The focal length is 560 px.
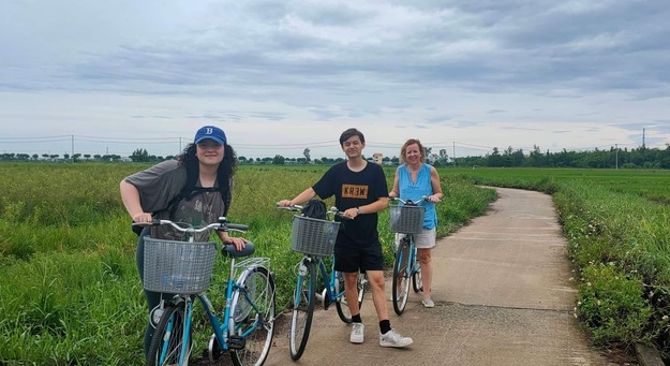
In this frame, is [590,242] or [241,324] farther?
[590,242]

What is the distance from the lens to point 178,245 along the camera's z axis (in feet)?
9.63

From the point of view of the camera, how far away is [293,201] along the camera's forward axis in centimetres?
462

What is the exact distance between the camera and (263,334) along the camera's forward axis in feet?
14.9

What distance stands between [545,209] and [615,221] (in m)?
9.67

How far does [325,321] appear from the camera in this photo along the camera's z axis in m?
5.55

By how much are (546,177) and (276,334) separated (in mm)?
39619

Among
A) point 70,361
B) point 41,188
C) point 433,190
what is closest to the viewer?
point 70,361

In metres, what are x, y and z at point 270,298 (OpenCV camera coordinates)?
(-0.51, 0.92, 4.50)

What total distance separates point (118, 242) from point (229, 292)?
554cm

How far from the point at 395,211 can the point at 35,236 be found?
263 inches

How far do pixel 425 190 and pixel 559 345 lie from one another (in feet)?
6.89

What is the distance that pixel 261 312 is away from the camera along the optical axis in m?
4.38

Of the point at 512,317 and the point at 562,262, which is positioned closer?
the point at 512,317

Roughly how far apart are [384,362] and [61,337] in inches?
95.4

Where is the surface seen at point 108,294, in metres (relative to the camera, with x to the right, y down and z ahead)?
(-2.02, 1.00, 5.16)

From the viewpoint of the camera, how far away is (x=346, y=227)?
4.71m

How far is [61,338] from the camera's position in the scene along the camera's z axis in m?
4.22

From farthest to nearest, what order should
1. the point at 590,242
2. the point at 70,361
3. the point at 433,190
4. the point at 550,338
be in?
the point at 590,242
the point at 433,190
the point at 550,338
the point at 70,361

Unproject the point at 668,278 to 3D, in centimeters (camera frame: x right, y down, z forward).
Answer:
(332, 95, 545)

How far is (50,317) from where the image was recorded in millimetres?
4674

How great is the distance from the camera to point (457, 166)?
7896 cm

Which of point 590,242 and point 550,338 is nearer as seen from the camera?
point 550,338
